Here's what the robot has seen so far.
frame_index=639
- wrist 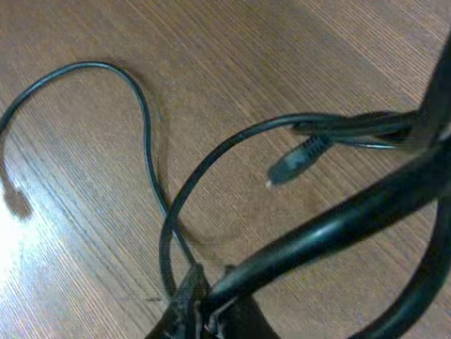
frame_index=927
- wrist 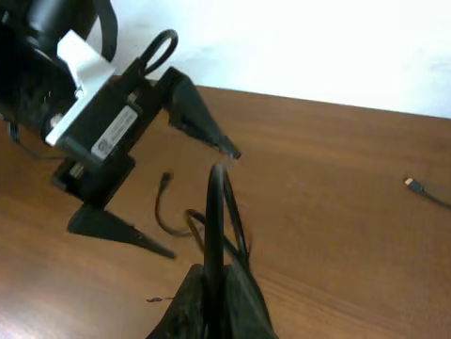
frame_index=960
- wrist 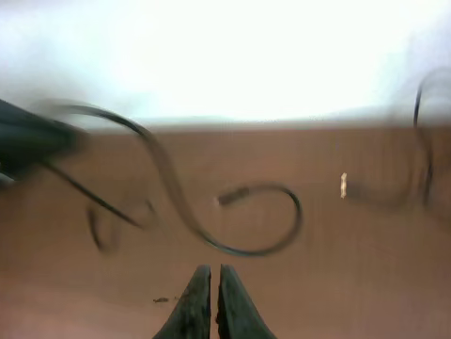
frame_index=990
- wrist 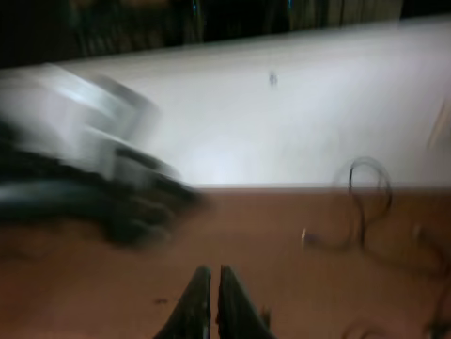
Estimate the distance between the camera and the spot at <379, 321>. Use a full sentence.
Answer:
By my estimate, the spot at <379, 321> is 58.8 centimeters from the camera.
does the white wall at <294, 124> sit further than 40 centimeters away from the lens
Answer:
Yes
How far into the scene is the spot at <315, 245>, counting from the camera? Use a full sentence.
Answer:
The spot at <315, 245> has a depth from the camera of 72.2 centimeters.
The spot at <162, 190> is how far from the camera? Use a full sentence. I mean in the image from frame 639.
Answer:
By my estimate, the spot at <162, 190> is 24.9 centimeters from the camera.
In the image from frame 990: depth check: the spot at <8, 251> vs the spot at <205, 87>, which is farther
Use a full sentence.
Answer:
Of the two, the spot at <8, 251> and the spot at <205, 87>, the farther is the spot at <8, 251>.
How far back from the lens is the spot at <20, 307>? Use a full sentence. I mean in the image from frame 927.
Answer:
The spot at <20, 307> lies at roughly 58.9 centimeters from the camera.
